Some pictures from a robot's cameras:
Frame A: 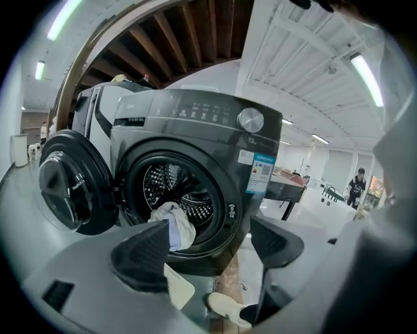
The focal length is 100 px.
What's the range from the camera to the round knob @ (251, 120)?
8.7 inches
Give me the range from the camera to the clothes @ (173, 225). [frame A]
13.0 inches
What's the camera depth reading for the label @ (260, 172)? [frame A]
9.8 inches
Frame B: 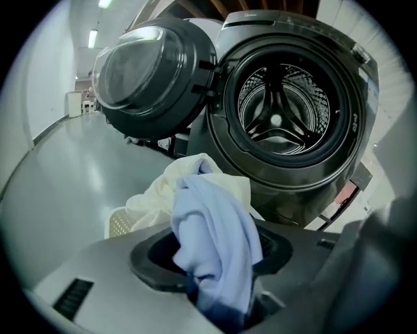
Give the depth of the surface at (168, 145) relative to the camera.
25.4 inches
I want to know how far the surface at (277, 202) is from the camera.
11.4 inches
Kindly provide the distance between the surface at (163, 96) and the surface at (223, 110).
7.6 inches
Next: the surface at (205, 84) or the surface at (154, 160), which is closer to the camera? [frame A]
the surface at (154, 160)
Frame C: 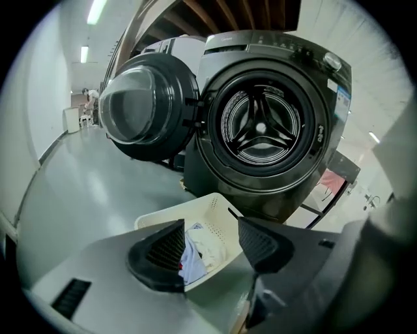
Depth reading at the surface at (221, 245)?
13.1 inches
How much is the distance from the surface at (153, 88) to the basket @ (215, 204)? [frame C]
19.5 inches
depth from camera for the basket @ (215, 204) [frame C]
17.2 inches
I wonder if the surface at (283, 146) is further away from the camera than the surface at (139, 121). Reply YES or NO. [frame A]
YES
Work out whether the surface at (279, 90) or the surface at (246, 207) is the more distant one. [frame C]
the surface at (246, 207)
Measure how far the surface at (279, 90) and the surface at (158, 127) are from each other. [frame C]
17.6 inches
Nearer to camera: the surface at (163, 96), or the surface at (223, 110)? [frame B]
the surface at (163, 96)
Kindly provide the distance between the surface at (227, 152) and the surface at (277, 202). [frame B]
9.7 inches
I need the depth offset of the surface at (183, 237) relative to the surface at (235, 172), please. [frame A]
2.0 inches
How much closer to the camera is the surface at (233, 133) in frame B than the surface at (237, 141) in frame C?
3.0 inches
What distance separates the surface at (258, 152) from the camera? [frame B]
11.5 inches
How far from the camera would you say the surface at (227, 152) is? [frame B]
13.2 inches
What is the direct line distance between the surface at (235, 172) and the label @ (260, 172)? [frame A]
2.8 inches
